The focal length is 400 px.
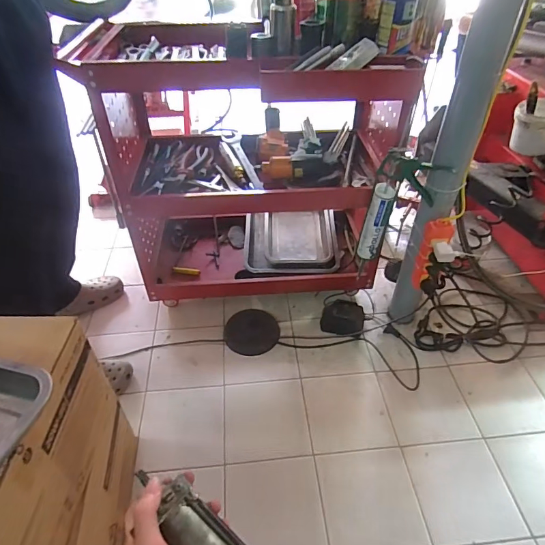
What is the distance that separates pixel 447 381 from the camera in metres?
1.021

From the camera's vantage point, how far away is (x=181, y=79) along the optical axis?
2.634ft

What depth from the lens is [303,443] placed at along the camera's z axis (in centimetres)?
92.3

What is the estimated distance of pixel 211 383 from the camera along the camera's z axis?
1.035 metres

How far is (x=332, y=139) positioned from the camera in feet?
3.774

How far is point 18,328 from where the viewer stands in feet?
1.871

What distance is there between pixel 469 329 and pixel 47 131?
3.677 ft

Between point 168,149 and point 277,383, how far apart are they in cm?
69.2

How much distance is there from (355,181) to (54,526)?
36.27 inches

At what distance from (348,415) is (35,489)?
0.667m

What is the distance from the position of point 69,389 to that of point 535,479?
0.925 metres

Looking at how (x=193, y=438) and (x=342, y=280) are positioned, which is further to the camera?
(x=342, y=280)

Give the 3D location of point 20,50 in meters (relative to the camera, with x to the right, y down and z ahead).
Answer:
(-0.419, -0.369, 0.665)

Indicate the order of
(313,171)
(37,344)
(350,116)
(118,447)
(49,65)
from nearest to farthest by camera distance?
(37,344) < (49,65) < (118,447) < (313,171) < (350,116)

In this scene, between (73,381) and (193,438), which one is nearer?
(73,381)

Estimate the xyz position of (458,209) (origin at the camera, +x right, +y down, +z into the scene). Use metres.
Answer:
(0.421, -0.144, 0.910)

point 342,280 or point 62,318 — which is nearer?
point 62,318

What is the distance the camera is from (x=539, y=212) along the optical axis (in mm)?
980

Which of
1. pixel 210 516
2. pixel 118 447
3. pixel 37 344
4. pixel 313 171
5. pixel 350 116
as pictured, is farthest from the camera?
pixel 350 116

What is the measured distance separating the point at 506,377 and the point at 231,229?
0.898 meters

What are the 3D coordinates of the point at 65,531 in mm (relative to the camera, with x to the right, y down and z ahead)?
(-287, 360, 567)

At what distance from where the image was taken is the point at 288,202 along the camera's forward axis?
4.375ft

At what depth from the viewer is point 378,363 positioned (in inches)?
41.74
